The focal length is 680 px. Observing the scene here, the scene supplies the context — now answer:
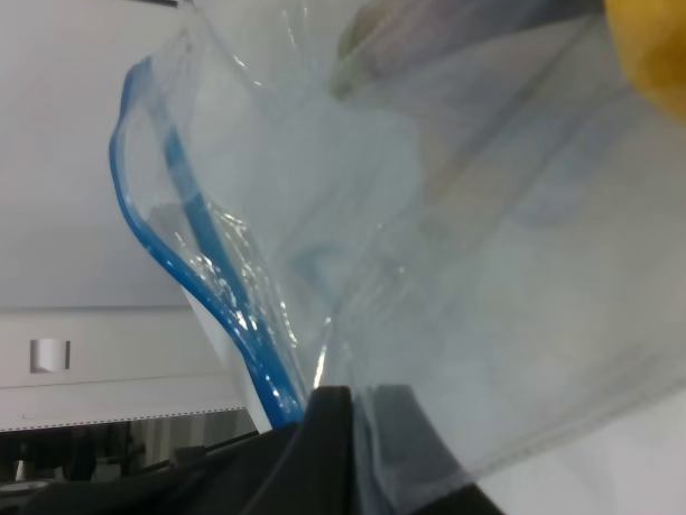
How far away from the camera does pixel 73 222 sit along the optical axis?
830 millimetres

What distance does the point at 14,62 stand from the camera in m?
0.678

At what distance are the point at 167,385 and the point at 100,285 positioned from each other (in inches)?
22.15

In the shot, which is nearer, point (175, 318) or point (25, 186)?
point (25, 186)

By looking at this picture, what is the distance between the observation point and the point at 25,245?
2.781 feet

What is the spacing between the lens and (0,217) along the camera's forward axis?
80.8 cm

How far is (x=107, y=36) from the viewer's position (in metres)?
0.682

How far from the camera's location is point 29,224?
0.824 metres

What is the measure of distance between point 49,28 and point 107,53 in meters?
0.055

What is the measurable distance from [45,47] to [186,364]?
861 mm

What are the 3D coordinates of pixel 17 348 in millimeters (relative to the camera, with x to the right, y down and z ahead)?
(-599, 167, 1267)

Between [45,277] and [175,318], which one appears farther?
[175,318]

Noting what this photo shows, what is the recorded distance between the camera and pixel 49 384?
1.321 m

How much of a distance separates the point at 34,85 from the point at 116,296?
1.092 ft

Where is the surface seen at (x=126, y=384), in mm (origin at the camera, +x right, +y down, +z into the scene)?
(-442, 258, 1399)

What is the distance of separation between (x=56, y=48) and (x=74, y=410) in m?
0.856

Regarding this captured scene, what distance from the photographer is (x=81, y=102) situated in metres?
0.720

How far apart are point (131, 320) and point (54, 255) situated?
454mm

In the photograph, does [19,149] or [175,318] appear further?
[175,318]

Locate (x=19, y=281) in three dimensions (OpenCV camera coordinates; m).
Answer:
(-0.419, 0.031, 0.894)

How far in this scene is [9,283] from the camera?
0.890m
